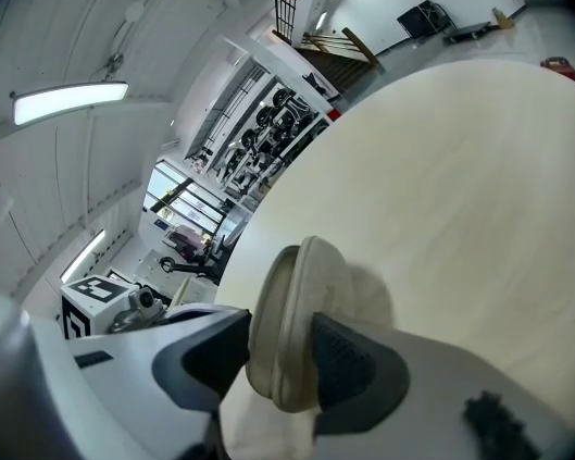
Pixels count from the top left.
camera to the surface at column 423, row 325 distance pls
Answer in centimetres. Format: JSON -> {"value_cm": 10}
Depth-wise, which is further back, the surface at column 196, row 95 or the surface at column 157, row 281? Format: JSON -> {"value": "surface at column 196, row 95"}
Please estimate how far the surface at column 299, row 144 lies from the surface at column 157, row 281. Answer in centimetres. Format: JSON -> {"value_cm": 440}
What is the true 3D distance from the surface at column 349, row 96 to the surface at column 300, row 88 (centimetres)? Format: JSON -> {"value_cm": 212}
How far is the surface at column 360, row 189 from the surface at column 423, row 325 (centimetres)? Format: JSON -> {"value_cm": 22}
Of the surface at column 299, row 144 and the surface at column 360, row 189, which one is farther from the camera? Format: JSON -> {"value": "surface at column 299, row 144"}
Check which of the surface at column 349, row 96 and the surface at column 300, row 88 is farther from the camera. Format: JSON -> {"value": "surface at column 349, row 96"}
